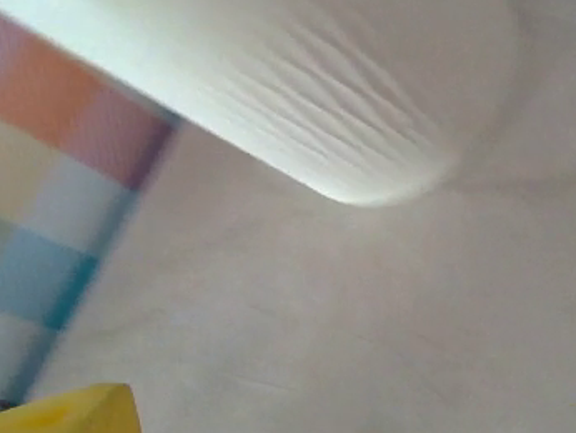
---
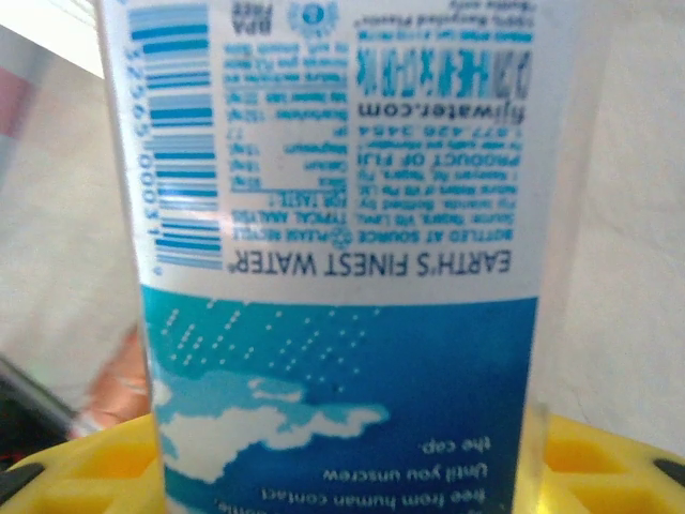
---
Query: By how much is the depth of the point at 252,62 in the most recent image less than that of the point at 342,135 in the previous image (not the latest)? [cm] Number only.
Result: 36.0
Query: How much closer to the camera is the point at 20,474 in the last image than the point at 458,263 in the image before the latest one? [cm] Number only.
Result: 37.0
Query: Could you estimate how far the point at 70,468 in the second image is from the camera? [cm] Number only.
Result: 6.2
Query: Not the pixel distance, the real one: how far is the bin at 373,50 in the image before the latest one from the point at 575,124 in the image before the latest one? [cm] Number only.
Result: 15.7
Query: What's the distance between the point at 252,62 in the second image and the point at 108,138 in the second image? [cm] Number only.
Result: 49.8
